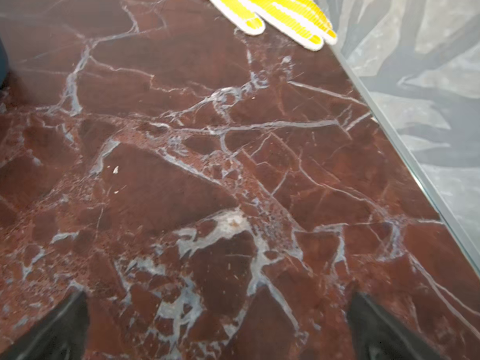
1. Which direction, left or right, aligns the end effector with the yellow glove at <268, 0>?
A) right
B) left
A)
2. Relative to the claw's center line in the wrist camera, how far up or down is the yellow glove at <268, 0>?
A) 3.8 inches down
B) 3.8 inches up
B)
3. Teleop check — nudging the hand 20 inches forward, would it still be short of the yellow glove at <268, 0>?
A) Yes
B) No
B)
